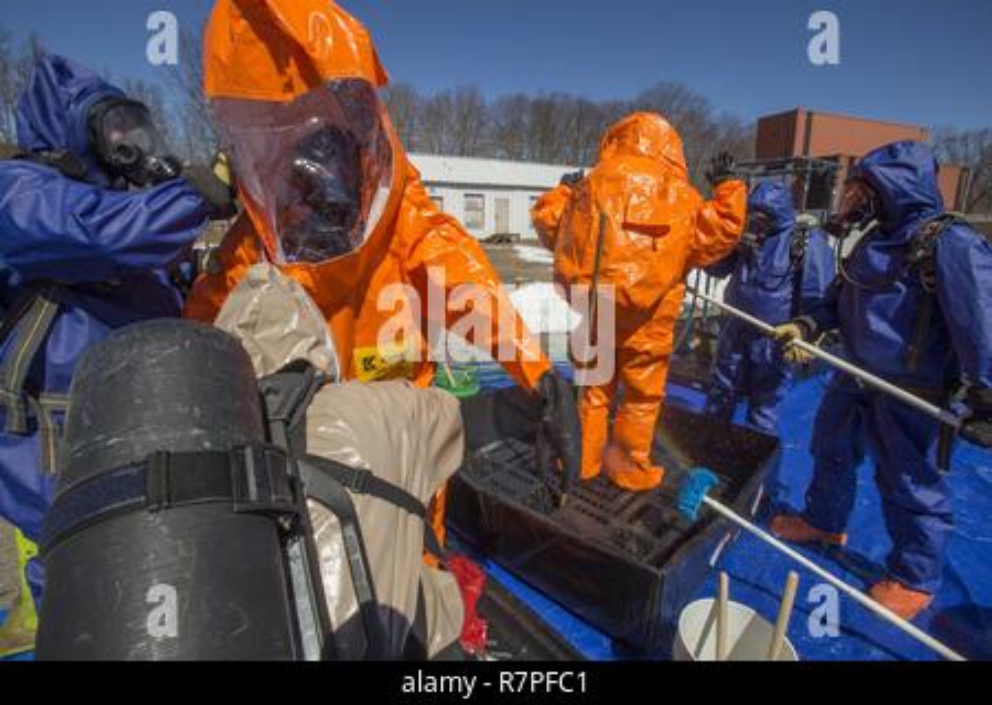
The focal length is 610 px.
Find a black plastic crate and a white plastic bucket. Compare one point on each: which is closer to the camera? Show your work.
Black plastic crate: at (602, 518), depth ≈ 207.4 cm
White plastic bucket: at (739, 635), depth ≈ 152.1 cm
Depths: 152.1 < 207.4
Closer to the camera: white plastic bucket
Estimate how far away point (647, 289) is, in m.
1.88
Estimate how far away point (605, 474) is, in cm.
232.0
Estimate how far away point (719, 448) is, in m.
2.52
